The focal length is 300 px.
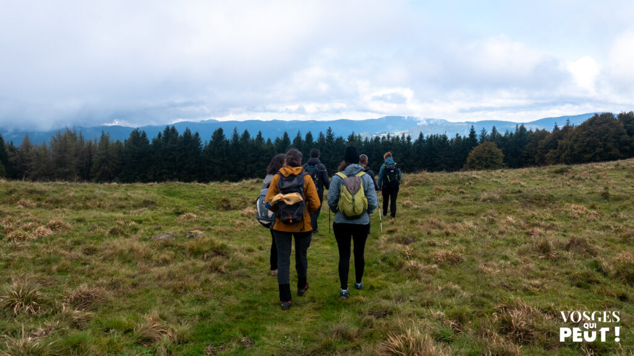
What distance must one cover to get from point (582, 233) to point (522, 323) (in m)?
6.58

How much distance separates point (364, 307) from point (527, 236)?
623 cm

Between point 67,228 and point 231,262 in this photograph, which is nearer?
point 231,262

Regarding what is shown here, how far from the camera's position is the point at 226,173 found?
64812 mm

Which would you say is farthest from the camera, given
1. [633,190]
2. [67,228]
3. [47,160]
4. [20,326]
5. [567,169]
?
[47,160]

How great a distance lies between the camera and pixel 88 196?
45.4ft

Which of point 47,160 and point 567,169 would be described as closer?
point 567,169

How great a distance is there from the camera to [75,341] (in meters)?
3.46

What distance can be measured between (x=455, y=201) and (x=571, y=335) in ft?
36.9

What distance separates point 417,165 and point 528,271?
247ft

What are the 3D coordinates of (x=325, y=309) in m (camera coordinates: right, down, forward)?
(0.16, 2.31, 5.17)

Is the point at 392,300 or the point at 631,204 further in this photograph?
the point at 631,204

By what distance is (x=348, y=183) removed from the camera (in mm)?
5340

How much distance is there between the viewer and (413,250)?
772 centimetres

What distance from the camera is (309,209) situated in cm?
529

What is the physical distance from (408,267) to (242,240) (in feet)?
17.9

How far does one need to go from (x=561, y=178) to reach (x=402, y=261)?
60.5 ft

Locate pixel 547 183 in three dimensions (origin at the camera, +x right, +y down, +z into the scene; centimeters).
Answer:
(1435, 33, 1836)

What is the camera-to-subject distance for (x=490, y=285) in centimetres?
541

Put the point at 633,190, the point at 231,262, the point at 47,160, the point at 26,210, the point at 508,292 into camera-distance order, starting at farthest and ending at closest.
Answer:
the point at 47,160 > the point at 633,190 > the point at 26,210 > the point at 231,262 > the point at 508,292

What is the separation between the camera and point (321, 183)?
884 cm

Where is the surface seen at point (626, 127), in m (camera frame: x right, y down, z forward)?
(59.88, -9.77, 57.12)

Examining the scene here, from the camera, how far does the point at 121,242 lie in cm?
766
